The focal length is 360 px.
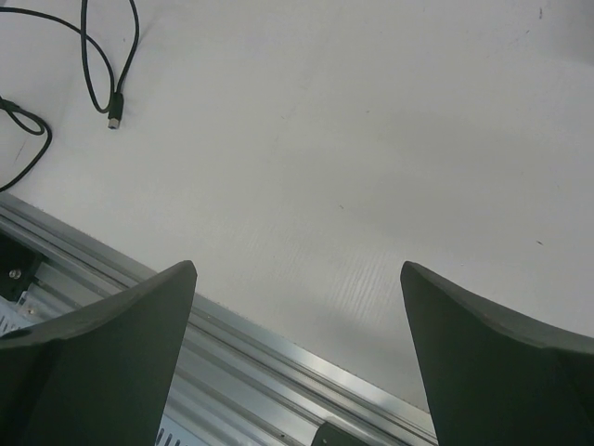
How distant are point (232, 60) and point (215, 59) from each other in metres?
0.025

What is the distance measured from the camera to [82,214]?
0.471 m

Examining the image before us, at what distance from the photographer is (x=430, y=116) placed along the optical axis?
378 millimetres

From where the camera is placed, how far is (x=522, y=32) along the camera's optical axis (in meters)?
0.371

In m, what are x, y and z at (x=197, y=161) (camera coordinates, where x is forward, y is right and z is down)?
(0.441, -0.123, -0.081)

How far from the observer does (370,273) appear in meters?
0.360

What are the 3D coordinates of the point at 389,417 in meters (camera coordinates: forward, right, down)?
(0.330, 0.084, 0.174)

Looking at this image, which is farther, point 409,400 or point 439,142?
point 439,142

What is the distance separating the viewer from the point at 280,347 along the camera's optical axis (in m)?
0.369

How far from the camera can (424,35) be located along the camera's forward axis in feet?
1.308

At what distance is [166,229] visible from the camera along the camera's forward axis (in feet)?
1.419

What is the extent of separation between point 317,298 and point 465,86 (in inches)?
10.55

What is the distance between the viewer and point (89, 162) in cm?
48.6

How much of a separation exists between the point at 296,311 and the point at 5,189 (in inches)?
18.39

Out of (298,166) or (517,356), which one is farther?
(298,166)

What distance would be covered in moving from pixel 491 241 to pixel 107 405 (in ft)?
1.121
